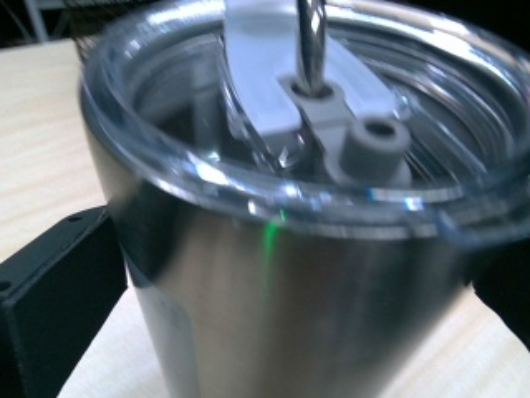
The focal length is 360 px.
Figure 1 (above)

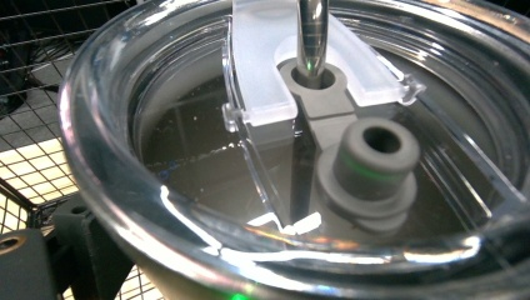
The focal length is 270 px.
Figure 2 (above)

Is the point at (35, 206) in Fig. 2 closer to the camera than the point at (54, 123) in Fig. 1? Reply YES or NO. YES
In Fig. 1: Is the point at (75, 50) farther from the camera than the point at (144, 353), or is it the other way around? point at (75, 50)
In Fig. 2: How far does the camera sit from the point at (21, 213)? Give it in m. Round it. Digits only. 0.22
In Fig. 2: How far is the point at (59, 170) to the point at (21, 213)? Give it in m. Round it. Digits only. 0.04
